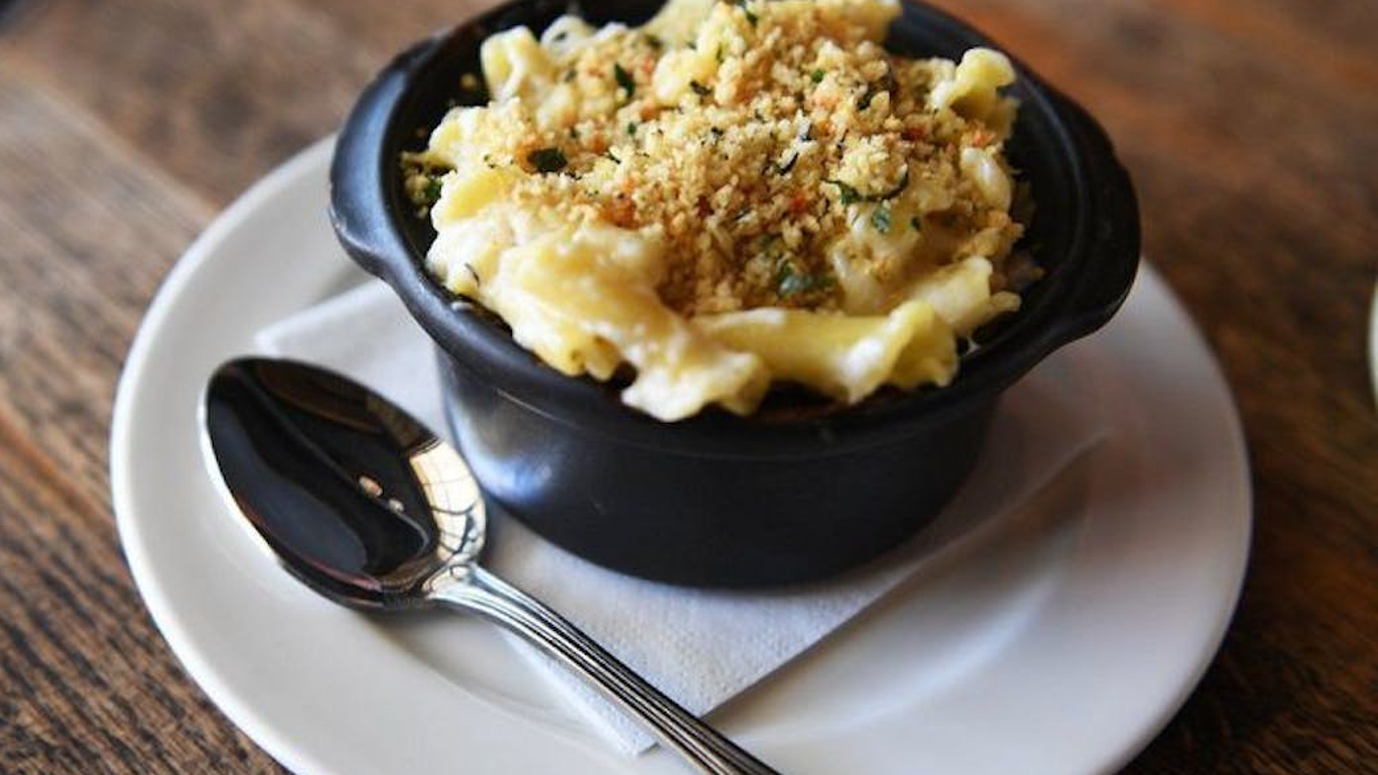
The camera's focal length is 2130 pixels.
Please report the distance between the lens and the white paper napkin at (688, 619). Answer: Around 38.3 cm.
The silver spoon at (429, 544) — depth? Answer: Its depth is about 38.6 cm.
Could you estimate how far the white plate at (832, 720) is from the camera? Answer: Depth: 36.7 cm.
